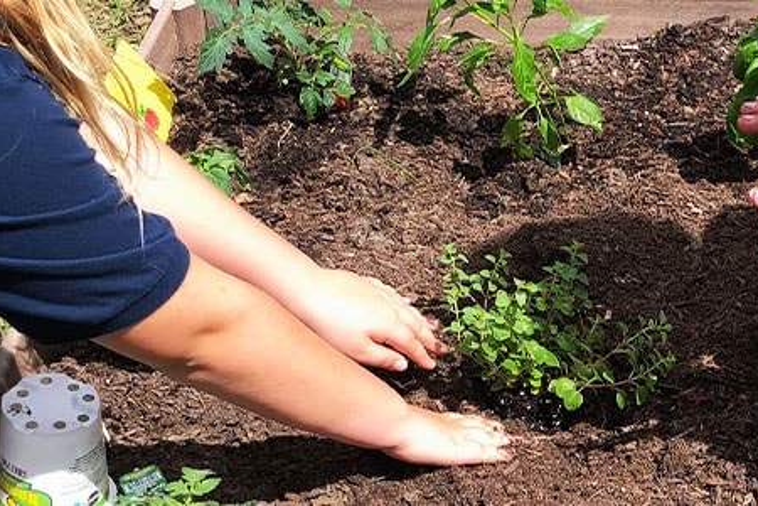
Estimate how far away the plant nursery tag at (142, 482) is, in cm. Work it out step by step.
Endpoints: (119, 490), (164, 476)
Actual span ≈ 8.6 cm
Apparent span = √((164 − 119)² + (490 − 476)²) = 47 px
Focal length ≈ 1230 px
Depth = focal length × actual span / apparent span = 1230 × 8.6 / 47 = 225.1 cm
